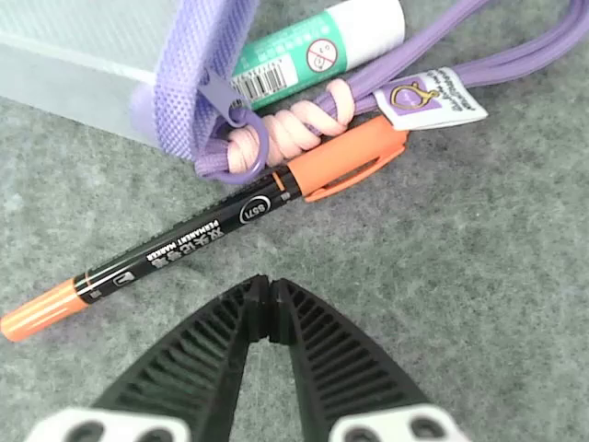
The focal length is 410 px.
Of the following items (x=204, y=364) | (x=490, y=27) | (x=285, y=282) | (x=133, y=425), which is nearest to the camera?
(x=133, y=425)

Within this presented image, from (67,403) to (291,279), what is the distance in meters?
0.08

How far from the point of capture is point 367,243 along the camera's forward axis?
13.8 cm

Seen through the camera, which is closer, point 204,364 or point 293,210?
point 204,364

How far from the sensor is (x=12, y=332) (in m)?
0.12

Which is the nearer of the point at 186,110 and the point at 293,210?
the point at 186,110

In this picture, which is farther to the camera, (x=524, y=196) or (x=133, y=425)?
(x=524, y=196)

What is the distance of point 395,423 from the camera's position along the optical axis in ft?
0.24

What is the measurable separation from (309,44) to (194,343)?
9.1 centimetres

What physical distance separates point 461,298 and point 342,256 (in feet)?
0.14

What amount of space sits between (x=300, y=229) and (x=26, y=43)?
8.8cm

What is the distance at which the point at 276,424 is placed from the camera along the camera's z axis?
0.13m

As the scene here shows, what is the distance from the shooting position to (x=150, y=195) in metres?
0.14

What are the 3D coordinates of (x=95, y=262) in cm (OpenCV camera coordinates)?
(-6.8, 1.3, 13.5)

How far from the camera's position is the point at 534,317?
0.14 meters

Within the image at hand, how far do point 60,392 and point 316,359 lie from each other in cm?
8.9

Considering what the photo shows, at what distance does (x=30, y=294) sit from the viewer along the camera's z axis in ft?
0.44

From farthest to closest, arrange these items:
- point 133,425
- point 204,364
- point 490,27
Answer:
1. point 490,27
2. point 204,364
3. point 133,425

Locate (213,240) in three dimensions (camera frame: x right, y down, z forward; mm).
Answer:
(-28, 6, 129)

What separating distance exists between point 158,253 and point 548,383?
0.425 feet

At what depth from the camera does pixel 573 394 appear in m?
0.13

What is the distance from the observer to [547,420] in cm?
13.2

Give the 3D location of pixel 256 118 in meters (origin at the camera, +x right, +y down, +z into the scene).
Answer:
(-0.014, -0.030, 0.122)
